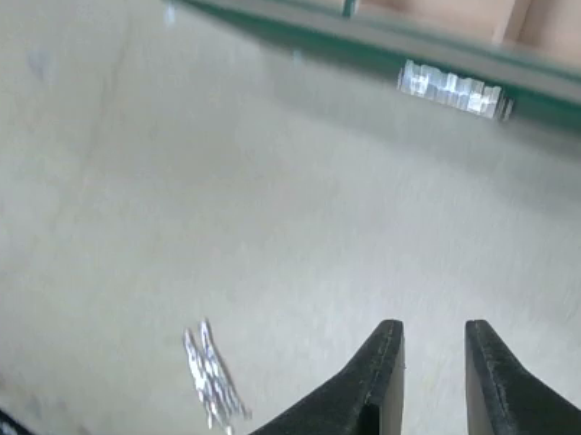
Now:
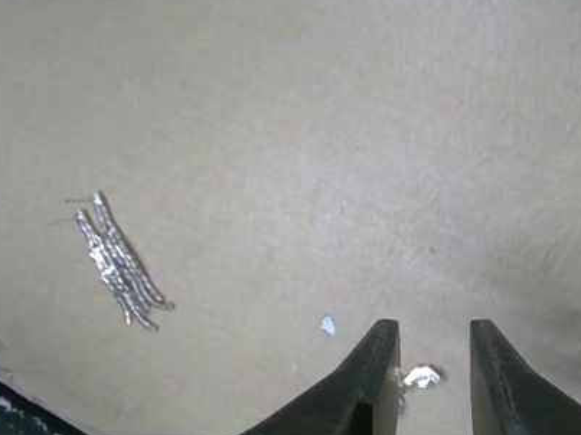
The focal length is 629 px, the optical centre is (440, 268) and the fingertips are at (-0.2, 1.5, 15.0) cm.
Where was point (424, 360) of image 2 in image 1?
out of view
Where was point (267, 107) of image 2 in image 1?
[351, 274]
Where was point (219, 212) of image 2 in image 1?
[302, 346]
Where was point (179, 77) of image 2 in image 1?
[286, 245]
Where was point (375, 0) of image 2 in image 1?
[440, 213]
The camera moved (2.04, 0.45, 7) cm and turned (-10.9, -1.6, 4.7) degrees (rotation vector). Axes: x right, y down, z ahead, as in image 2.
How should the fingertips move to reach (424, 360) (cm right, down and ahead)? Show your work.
Match in image 1: out of view, so can't triangulate
Depth by eye ≈ 18.9 cm
Right of the camera = (x − centre x) × depth / focal length = (424 − 440) × 18.9 / 629 = -0.5 cm
Down from the camera = (y − centre y) × depth / focal length = (360 − 268) × 18.9 / 629 = 2.8 cm
From the fingertips = (right, down, depth) − fingertips = (-0.5, 2.8, 18.9) − (-0.2, 1.5, 15.0) = (-0.3, 1.3, 3.9) cm
Between the fingers? no
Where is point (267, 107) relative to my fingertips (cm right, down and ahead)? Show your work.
Match in image 1: (351, 274)
Lens distortion: small
Corrected for the turn = (351, 274) rotated by (10.9, 1.6, -4.7) degrees = (363, 160)
Shift in x = 363 − 267 = 96 px
Pixels from centre = 363 − 440 = -77 px
Depth = (focal length × move right − pixels from centre × move ahead) / shift = (629 × 2.04 − (-77) × 7) / 96 = (1283.16 − (-539)) / 96 = 1822.16 / 96 = 19.0 cm
Right of the camera = (x − centre x) × depth / focal length = (267 − 440) × 19.0 / 629 = -5.2 cm
Down from the camera = (y − centre y) × depth / focal length = (107 − 268) × 19.0 / 629 = -4.9 cm
From the fingertips = (right, down, depth) − fingertips = (-5.2, -4.9, 19.0) − (-0.2, 1.5, 15.0) = (-5.0, -6.4, 4.0) cm
Between the fingers? no
